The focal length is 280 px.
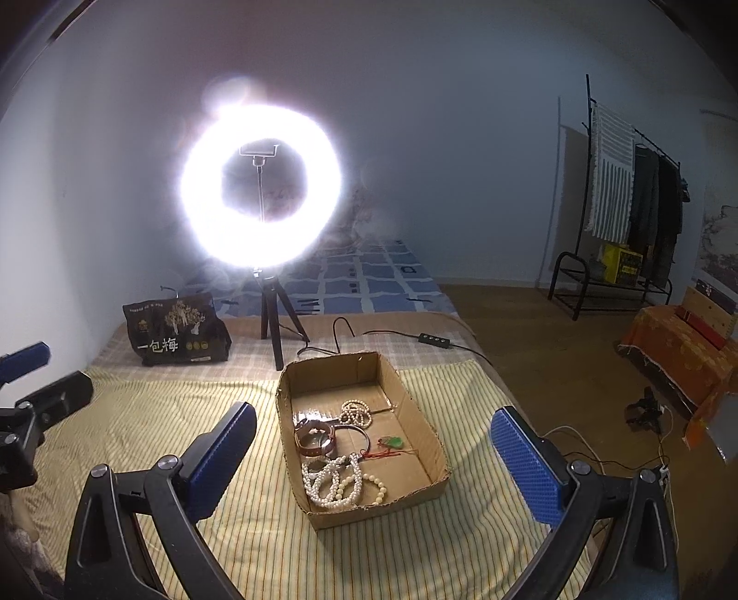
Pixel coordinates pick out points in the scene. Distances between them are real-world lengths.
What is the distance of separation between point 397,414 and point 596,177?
1.901 m

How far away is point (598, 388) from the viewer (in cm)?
94.8

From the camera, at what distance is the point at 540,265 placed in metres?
1.910

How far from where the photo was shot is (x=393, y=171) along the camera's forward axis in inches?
61.37

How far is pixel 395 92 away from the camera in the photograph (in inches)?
51.31

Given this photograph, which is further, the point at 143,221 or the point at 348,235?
the point at 348,235

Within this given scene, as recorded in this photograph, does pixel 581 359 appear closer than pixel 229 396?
No

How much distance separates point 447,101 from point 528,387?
1.680m

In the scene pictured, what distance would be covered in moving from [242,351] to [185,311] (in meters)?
0.156

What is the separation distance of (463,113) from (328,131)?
33.76 inches

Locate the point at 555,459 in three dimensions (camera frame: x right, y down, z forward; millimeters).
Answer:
(58, 44, 68)

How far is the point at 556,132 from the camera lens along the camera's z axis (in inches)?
55.18

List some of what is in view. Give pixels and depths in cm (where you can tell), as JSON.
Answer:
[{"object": "cardboard box", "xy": [415, 415], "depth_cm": 36.9}, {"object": "ring light", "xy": [260, 186]}, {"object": "thin dark hoop", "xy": [357, 436]}, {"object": "brown bangle", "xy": [316, 438]}, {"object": "green pendant", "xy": [395, 443], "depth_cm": 37.2}]

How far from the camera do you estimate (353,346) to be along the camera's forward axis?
2.005 ft

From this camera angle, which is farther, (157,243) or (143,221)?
(157,243)

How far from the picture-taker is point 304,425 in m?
0.374

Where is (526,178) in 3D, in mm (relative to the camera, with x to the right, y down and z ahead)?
(1078, -996, 1589)

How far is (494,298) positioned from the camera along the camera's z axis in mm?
1766
